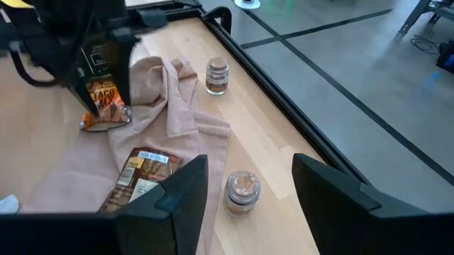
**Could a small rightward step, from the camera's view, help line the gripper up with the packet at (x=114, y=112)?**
no

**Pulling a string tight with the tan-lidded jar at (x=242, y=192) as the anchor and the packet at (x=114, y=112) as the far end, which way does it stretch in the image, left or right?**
left

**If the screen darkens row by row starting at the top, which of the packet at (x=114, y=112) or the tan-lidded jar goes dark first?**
the packet

